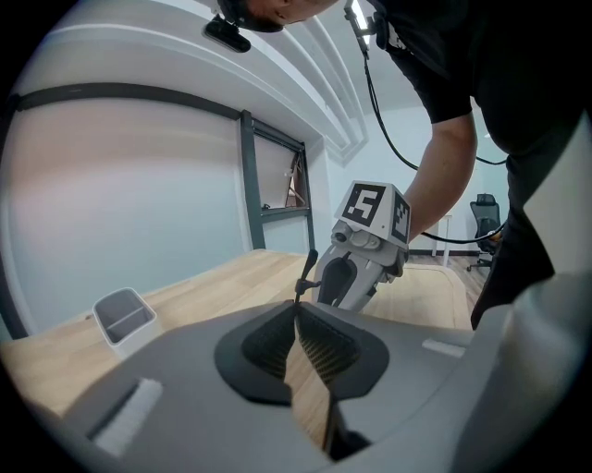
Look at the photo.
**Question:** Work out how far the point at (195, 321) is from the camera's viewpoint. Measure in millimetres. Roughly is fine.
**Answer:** ~215 mm

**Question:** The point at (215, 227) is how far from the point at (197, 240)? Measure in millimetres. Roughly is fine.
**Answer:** ~148 mm

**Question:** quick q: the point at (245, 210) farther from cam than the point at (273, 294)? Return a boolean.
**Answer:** true

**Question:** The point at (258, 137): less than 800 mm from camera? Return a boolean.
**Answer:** false

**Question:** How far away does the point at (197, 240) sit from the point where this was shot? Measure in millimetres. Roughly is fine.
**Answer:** ~766 mm

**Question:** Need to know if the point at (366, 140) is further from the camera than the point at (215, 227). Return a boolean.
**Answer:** true

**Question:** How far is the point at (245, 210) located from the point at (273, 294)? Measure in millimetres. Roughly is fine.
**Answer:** ~884 mm

